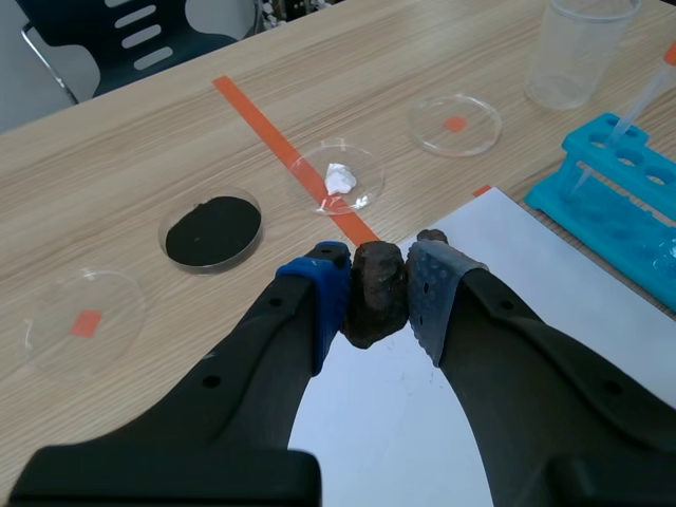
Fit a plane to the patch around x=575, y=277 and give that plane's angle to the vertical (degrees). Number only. 90
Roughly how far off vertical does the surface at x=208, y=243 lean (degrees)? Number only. 88
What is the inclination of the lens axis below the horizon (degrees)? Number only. 54
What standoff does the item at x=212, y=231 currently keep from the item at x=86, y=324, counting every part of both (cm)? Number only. 6.6
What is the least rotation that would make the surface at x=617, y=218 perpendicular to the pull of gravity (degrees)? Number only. 1
